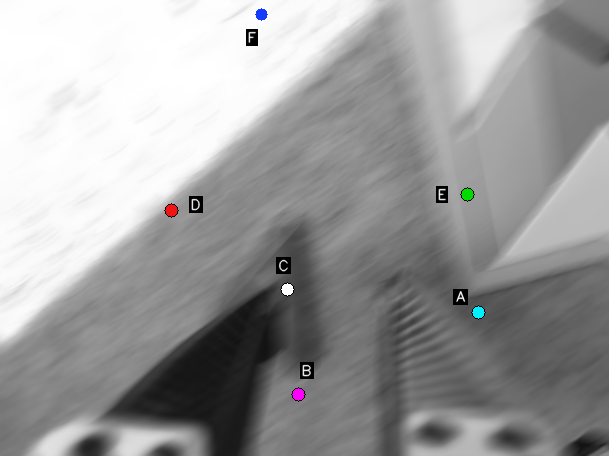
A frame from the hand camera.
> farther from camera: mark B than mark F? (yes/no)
yes
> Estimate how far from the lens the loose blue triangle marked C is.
16.2 centimetres
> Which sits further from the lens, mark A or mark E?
mark A
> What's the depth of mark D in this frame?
15.6 centimetres
